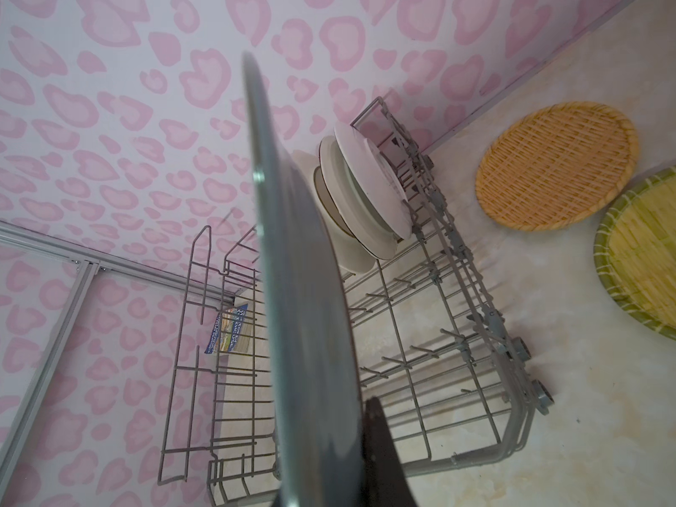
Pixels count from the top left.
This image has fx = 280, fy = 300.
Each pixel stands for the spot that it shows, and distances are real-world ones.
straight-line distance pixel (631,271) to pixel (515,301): 11 cm
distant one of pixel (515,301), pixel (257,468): Pixel (257,468)
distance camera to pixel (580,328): 32 cm
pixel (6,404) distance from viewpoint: 57 cm
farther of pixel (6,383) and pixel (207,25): Pixel (6,383)
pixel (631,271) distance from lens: 29 cm
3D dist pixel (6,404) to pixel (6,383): 4 cm
